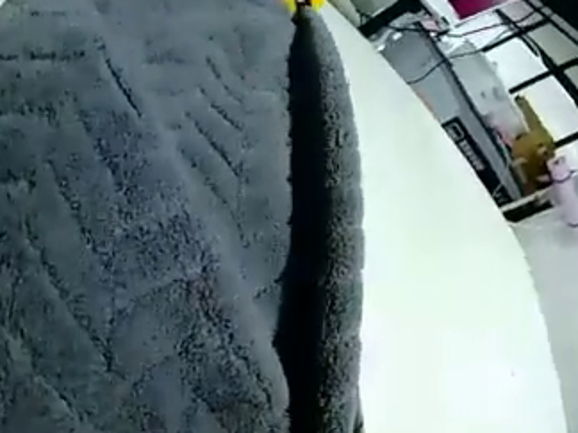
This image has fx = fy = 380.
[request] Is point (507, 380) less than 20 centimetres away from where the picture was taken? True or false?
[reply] false
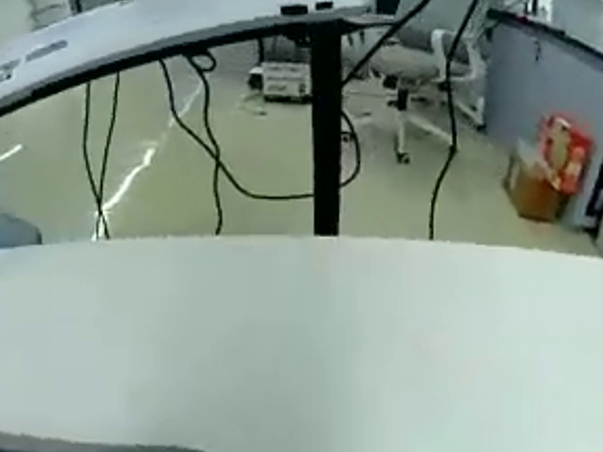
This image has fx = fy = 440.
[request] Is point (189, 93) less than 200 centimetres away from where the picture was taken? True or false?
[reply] false
